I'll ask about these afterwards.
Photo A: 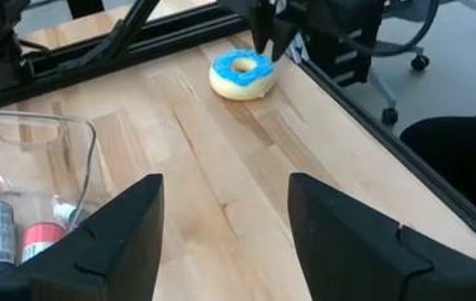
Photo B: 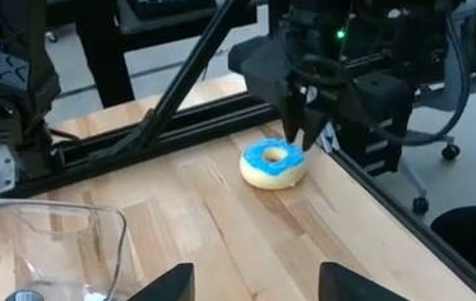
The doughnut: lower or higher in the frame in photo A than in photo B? higher
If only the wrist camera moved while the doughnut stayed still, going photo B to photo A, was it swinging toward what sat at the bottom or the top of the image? the bottom
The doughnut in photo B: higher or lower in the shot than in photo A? lower
